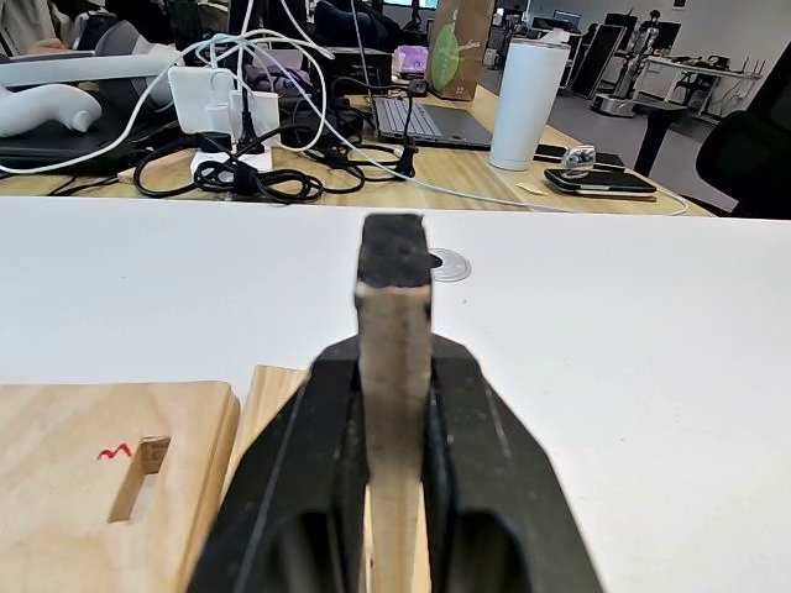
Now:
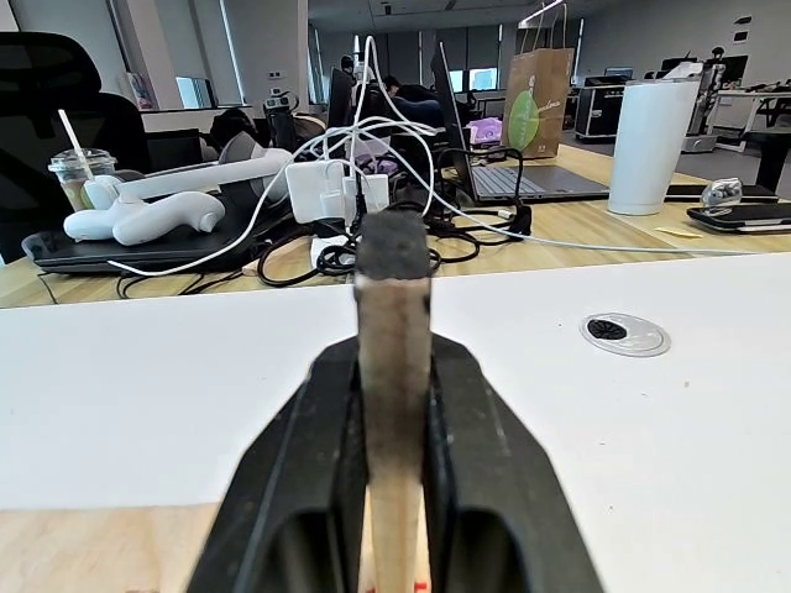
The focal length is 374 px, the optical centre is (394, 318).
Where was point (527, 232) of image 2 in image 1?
[409, 174]
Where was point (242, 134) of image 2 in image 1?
[124, 23]
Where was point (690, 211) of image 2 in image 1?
[546, 171]
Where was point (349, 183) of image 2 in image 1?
[236, 97]
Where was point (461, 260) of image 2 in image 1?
[343, 191]
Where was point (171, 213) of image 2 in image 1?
[39, 106]
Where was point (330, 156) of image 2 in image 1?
[219, 64]
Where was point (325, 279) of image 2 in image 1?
[206, 195]
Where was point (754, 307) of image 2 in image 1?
[544, 252]
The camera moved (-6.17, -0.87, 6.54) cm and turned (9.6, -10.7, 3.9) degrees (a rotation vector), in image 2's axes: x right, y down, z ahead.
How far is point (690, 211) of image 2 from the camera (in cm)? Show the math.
In image 1: (546, 171)
Lens distortion: small
Corrected for the turn = (546, 171) rotated by (-9.6, 10.7, -3.9) degrees = (615, 217)
Shift in x = 615 - 690 = -75 px
Pixels from centre = 615 - 394 = 221 px
Depth = (focal length · move right - pixels from centre · move ahead) / shift = (374 · (-6.17) - 221 · 6.54) / (-75) = (-2307.58 - 1445.34) / (-75) = -3752.92 / (-75) = 50.0 cm
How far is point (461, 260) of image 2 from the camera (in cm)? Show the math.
In image 1: (343, 191)
Lens distortion: small
Corrected for the turn = (343, 191) rotated by (-9.6, 10.7, -3.9) degrees = (408, 260)
Shift in x = 408 - 461 = -53 px
Pixels from centre = 408 - 394 = 14 px
Depth = (focal length · move right - pixels from centre · move ahead) / shift = (374 · (-6.17) - 14 · 6.54) / (-53) = (-2307.58 - 91.56) / (-53) = -2399.14 / (-53) = 45.3 cm
